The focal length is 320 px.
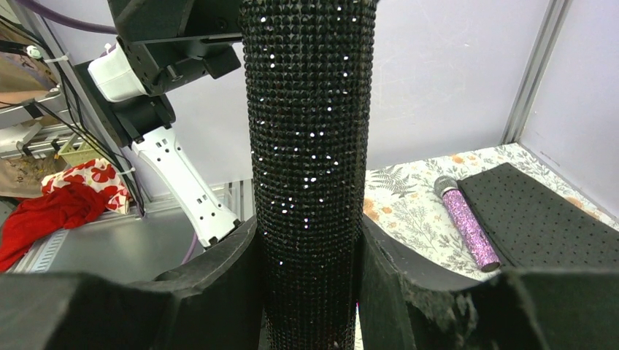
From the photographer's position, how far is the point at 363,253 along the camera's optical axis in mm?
117

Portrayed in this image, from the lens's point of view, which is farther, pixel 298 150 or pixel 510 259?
pixel 510 259

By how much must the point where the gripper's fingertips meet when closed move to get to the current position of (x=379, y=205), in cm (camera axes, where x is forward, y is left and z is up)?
(58.1, -15.7, -4.3)

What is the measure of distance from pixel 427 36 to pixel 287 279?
717 millimetres

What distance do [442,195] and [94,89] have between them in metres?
0.67

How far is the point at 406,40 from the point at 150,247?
0.72 meters

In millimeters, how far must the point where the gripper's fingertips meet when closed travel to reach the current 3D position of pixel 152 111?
421

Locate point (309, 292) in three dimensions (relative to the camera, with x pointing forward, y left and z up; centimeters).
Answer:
(10.7, 0.1, -3.9)

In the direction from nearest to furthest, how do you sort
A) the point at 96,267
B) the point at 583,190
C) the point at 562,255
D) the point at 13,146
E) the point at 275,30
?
the point at 275,30, the point at 562,255, the point at 96,267, the point at 583,190, the point at 13,146

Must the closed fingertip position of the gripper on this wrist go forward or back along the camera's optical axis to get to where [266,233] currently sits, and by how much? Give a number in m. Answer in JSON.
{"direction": "back", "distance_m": 0.043}

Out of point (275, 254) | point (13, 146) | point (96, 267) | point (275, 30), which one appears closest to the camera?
point (275, 30)

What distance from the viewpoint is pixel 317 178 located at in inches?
3.63

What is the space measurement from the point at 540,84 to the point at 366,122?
2.958 ft

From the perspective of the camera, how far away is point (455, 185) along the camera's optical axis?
699 millimetres

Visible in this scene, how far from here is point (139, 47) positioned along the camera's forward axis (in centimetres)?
25.2

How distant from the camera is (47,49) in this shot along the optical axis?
55.3cm

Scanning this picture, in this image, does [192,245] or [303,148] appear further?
[192,245]

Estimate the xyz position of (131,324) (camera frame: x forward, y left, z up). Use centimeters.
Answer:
(4.5, 2.6, -2.1)

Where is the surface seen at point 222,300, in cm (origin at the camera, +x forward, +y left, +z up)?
(7.5, 2.2, -2.9)

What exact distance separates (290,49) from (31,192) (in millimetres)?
1573

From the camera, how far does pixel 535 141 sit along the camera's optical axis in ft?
2.71

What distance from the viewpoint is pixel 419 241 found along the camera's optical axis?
64.1 centimetres

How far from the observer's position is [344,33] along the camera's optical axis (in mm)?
80

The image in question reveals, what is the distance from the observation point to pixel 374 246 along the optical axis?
0.10m

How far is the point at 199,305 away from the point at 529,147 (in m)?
0.99

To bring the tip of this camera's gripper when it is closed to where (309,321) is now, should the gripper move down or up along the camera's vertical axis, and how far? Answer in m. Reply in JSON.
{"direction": "down", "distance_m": 0.032}

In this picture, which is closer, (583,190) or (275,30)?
(275,30)
